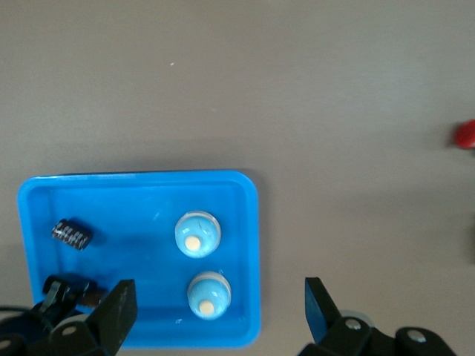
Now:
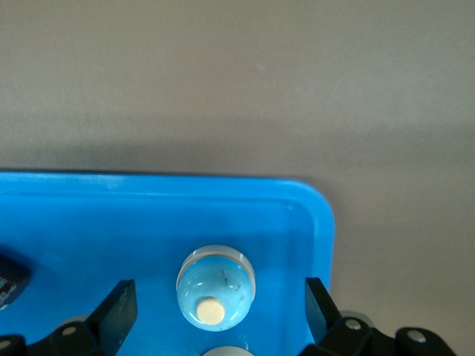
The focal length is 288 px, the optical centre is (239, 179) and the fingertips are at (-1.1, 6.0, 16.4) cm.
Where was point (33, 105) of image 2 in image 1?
[91, 138]
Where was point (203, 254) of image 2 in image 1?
[189, 215]
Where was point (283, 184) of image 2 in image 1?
[229, 173]
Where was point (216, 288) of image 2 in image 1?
[195, 231]
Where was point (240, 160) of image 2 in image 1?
[207, 161]
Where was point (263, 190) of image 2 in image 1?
[217, 176]
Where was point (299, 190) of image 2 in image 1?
[237, 176]
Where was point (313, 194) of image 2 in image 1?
[244, 178]
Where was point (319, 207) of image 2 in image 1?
[248, 185]
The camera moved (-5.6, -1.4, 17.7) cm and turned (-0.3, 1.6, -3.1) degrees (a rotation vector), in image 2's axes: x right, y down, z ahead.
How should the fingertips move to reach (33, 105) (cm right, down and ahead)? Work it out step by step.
In image 1: (91, 138)
Lens distortion: small
With the camera's turn undone = (91, 138) rotated by (0.3, -1.6, 3.1) degrees = (83, 128)
Shift in x = 83 - 33 = 50 px
Pixels from centre = 83 - 239 = -156 px
Depth = (focal length · move right - pixels from centre · move ahead) / shift = (288 · (-5.6) - (-156) · 17.7) / 50 = (-1612.8 - (-2761.2)) / 50 = 1148.4 / 50 = 23.0 cm
Right of the camera ≈ -16.7 cm
Down from the camera ≈ -5.9 cm
From the fingertips = (right, down, depth) - fingertips = (-16.7, -5.9, 23.0) - (-1.1, 6.0, 16.4) = (-15.6, -11.9, 6.6) cm
Between the fingers? no
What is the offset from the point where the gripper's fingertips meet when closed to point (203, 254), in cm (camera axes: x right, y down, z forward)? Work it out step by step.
In image 1: (189, 215)
Lens distortion: small
With the camera's turn undone = (189, 215) rotated by (0.3, -1.6, 3.1) degrees = (179, 211)
Shift in y = 211 - 254 = -43 px
Pixels from centre = 211 - 179 = 32 px
Depth = (focal length · move down - pixels from centre · move ahead) / shift = (288 · (-1.4) - 32 · 17.7) / (-43) = (-403.2 - 566.4) / (-43) = -969.6 / (-43) = 22.5 cm
Right of the camera = (x - centre x) · depth / focal length = (203 - 239) · 22.5 / 288 = -2.8 cm
Down from the camera = (y - centre y) · depth / focal length = (254 - 179) · 22.5 / 288 = 5.9 cm
From the fingertips = (right, down, depth) - fingertips = (-2.8, 5.9, 22.5) - (-1.1, 6.0, 16.4) = (-1.7, -0.1, 6.1) cm
Between the fingers? no
